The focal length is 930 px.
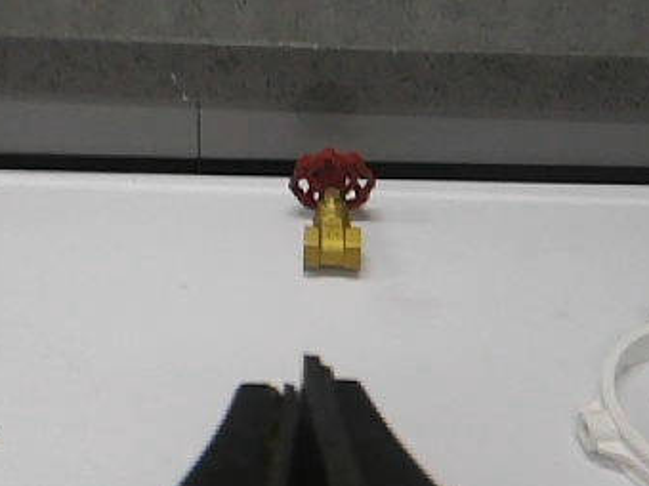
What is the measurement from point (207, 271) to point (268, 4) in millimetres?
191

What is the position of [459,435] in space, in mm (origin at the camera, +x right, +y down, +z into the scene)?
(64, 92, 453)

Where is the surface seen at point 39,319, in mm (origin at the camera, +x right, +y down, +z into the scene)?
(-155, 41, 506)

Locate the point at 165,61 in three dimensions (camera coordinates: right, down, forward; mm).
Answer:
(-99, -112, 575)

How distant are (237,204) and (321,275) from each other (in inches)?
3.45

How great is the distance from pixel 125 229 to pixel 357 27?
0.638ft

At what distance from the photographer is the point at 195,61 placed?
57.6cm

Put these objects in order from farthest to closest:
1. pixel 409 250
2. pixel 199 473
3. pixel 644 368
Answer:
pixel 409 250
pixel 644 368
pixel 199 473

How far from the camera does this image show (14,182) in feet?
2.005

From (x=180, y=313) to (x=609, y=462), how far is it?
232 mm

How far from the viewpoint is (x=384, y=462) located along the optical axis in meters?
0.100

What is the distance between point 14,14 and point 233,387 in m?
0.287

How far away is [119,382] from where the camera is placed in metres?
0.469

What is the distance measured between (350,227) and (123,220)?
145mm

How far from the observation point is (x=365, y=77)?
58.4 cm

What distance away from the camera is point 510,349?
19.82 inches

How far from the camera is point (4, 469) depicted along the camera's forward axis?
421mm

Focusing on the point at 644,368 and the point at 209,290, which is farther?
the point at 209,290

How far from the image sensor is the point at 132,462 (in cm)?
42.9

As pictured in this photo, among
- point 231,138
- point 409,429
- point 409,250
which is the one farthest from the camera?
point 231,138

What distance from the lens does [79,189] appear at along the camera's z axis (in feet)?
1.991

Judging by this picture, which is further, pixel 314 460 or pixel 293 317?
pixel 293 317
